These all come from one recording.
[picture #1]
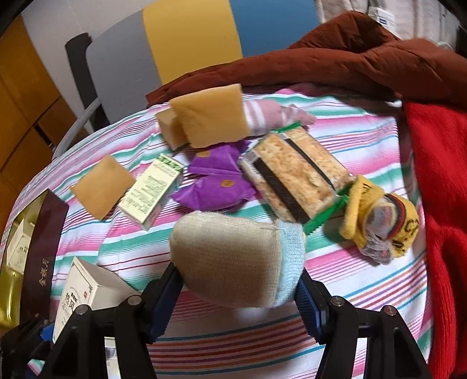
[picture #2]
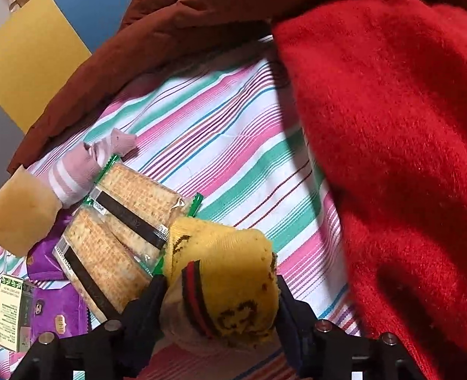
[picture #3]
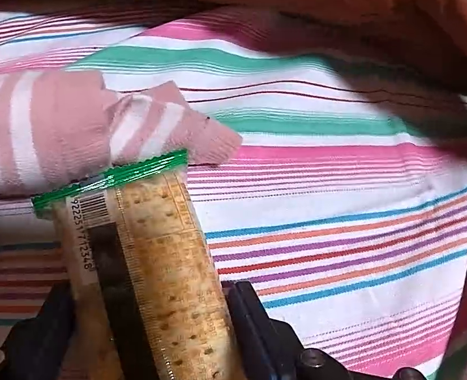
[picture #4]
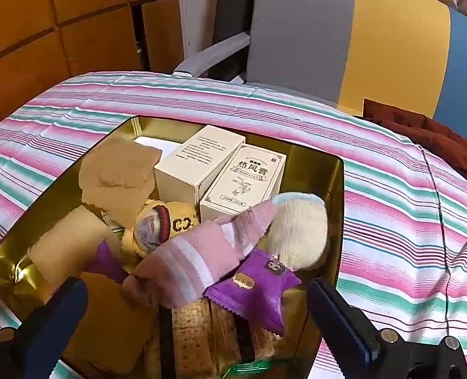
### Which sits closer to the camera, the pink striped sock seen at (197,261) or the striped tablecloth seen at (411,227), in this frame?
the pink striped sock

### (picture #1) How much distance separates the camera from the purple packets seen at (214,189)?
roughly 6.0 in

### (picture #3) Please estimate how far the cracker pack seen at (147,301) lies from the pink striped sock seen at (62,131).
roughly 2.5 in

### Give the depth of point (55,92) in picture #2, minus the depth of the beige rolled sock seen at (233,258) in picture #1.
19.8 in

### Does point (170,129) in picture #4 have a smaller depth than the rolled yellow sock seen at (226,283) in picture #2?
no

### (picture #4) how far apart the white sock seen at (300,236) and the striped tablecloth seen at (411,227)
roughly 7.2 in

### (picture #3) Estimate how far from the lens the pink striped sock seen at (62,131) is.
roughly 4.2 in

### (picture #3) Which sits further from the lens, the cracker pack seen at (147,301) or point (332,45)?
point (332,45)

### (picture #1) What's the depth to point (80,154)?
roughly 13.8 in

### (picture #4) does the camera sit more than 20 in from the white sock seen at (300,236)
no

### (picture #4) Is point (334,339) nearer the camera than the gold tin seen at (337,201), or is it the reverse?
point (334,339)

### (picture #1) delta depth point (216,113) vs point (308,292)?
roughly 3.5 in

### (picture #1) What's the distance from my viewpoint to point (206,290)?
roughly 3.7 in

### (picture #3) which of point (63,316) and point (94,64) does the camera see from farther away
point (94,64)

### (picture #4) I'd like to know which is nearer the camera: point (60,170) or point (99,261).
point (99,261)

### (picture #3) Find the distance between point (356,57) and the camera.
roughly 8.1 in

